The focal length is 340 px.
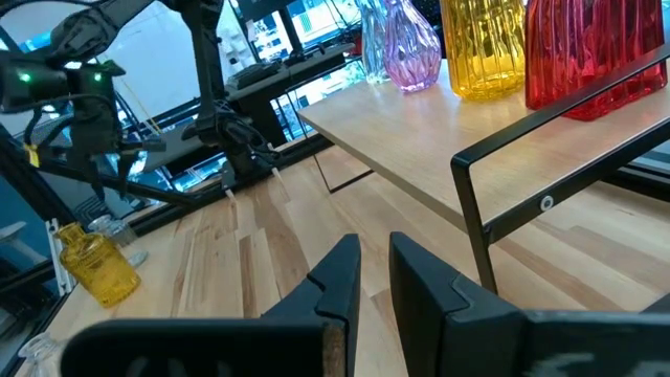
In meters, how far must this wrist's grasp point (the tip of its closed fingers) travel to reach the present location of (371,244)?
0.307

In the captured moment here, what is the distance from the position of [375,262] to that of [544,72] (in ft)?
0.810

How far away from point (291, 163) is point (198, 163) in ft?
1.470

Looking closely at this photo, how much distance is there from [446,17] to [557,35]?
91mm

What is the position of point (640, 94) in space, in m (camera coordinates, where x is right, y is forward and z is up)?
(0.168, 0.189, 0.053)

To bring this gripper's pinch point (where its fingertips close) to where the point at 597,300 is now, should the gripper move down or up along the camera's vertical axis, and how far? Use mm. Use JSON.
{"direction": "down", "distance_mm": 65}

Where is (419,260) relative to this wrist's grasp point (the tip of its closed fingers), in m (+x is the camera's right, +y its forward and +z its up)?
(0.009, -0.026, 0.001)

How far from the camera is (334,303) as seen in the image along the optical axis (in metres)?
0.063

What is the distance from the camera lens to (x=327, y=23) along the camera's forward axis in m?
3.156

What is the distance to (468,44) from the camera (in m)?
0.256

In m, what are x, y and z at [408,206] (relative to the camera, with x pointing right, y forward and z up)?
(0.090, 0.452, -0.023)

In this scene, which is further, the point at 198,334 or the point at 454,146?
the point at 454,146

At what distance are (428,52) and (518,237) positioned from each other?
20.8 centimetres

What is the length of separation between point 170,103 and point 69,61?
2.905 m

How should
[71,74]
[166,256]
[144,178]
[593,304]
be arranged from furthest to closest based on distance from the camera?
[144,178]
[166,256]
[71,74]
[593,304]

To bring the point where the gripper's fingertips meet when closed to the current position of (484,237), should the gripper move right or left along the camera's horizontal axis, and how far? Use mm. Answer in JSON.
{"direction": "right", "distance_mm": 52}

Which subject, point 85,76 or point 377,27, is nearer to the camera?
point 377,27

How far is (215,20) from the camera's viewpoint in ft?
2.240

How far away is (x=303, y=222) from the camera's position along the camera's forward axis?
0.517m

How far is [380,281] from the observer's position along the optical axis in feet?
1.151

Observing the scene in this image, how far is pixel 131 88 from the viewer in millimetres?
2943

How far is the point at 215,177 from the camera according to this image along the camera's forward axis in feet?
2.677

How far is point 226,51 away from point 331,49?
7.444 ft

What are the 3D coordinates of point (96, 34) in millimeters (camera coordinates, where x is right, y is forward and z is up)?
(-361, 495, 229)

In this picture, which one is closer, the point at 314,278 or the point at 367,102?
the point at 314,278

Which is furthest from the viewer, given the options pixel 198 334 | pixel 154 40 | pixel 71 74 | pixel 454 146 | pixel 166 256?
pixel 154 40

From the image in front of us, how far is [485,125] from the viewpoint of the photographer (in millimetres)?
234
